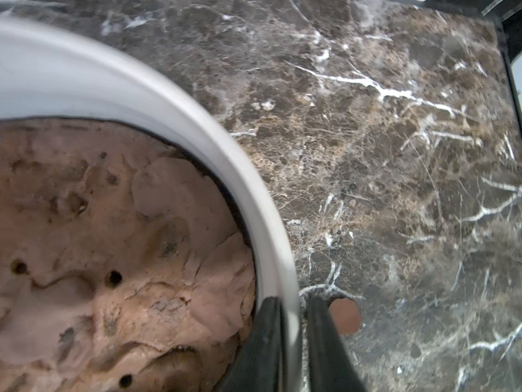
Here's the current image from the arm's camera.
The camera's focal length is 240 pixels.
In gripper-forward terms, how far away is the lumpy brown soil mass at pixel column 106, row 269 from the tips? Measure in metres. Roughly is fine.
0.03 metres
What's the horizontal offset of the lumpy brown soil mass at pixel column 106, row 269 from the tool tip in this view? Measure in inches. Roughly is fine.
left: 4 inches
